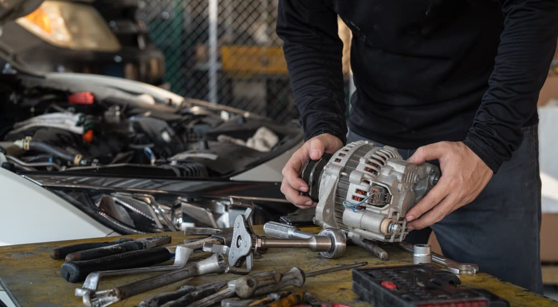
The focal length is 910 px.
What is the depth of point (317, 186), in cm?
154.5
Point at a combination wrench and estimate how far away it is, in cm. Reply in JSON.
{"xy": [447, 262], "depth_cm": 145.4}
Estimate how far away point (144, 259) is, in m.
1.404
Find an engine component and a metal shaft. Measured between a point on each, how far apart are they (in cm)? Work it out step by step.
Engine component: pixel (367, 190), depth ~ 145.3 cm
Metal shaft: pixel (297, 243), depth ~ 145.8 cm
Gap across the image ~ 14.1 cm
Depth gap = 145.8 - 145.3 = 0.5 cm
Straight-line distance = sqrt(gap across the image**2 + depth gap**2) = sqrt(14.1**2 + 0.5**2) = 14.1 cm
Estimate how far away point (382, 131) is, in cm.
179.6
